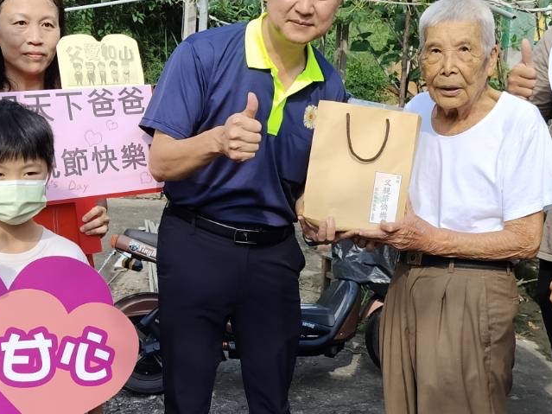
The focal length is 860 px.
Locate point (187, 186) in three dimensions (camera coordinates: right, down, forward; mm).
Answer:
(-280, -63, 2682)

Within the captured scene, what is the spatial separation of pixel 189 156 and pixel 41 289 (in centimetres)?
60

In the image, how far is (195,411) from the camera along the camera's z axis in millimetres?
2733

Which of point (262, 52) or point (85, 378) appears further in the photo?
point (262, 52)

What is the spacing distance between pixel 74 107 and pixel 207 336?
2.84 feet

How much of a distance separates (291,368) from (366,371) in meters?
2.33

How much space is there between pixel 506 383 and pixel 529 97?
3.34 feet

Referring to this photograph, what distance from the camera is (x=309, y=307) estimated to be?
15.8 feet

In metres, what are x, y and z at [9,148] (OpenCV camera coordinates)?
(-0.66, -0.14, 2.10)

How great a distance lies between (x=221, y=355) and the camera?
9.20 ft

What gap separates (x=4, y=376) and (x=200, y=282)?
747 millimetres

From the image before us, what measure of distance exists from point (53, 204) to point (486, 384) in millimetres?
1480

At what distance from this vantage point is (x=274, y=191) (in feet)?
8.92

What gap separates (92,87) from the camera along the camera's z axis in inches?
112

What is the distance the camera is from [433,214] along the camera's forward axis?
2566mm

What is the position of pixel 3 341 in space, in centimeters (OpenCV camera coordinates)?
(-69, 34, 211)

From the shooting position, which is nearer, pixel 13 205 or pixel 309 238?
pixel 13 205

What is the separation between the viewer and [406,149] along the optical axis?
2450mm

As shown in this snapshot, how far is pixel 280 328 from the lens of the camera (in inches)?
109

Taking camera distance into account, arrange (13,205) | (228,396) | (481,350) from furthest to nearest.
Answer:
(228,396) > (481,350) > (13,205)

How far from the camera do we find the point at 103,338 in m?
2.25

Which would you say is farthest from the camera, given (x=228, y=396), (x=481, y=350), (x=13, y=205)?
(x=228, y=396)

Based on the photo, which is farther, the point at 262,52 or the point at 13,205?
the point at 262,52
